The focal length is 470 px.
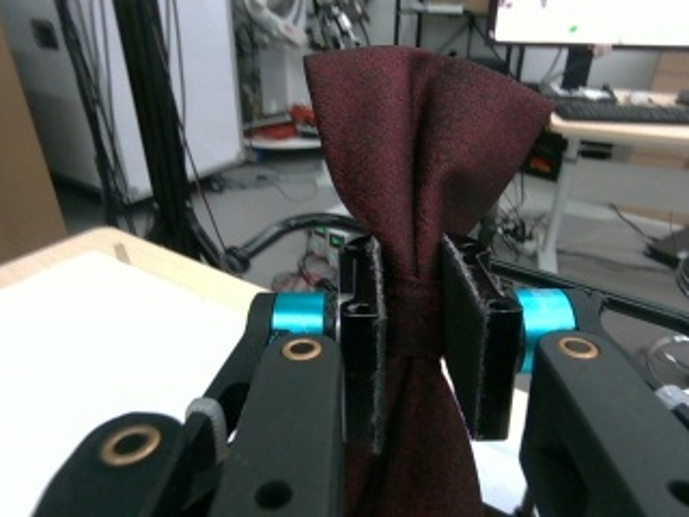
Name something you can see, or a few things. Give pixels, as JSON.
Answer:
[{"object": "dark red bow tie", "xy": [423, 119]}]

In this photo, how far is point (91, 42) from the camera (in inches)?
49.19

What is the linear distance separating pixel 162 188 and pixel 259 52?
1834 mm

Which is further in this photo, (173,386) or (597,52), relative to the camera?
(597,52)

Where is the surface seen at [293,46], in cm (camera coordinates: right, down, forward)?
(-27.8, -117.4, 259.2)

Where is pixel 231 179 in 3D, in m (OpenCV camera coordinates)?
(-0.609, -0.425, 2.553)

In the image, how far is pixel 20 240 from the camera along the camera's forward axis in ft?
5.79

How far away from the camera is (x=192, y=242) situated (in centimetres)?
143.7

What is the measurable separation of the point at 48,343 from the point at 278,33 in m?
2.44

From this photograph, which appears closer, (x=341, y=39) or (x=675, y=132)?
(x=675, y=132)

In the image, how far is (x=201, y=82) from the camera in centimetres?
219.6

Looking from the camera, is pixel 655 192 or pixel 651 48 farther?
pixel 655 192

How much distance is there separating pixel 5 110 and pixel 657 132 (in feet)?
6.47

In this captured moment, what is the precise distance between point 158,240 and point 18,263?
2.828ft

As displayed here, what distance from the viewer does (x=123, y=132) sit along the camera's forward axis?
6.131ft

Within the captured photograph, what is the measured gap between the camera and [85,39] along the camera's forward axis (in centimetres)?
123.6

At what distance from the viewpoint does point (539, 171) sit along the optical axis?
2627 millimetres

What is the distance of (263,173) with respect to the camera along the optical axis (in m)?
2.65
